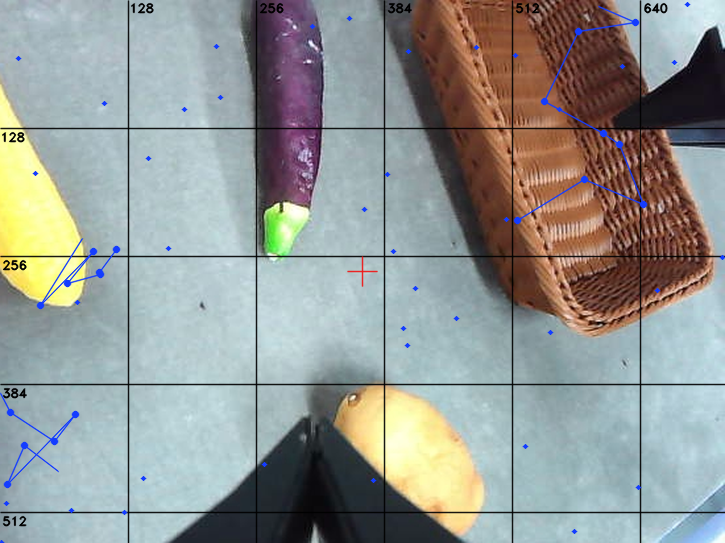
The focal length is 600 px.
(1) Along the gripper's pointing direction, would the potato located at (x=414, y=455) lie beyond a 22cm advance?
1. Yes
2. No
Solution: 2
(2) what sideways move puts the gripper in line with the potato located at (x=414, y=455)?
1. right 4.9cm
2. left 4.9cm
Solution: 1
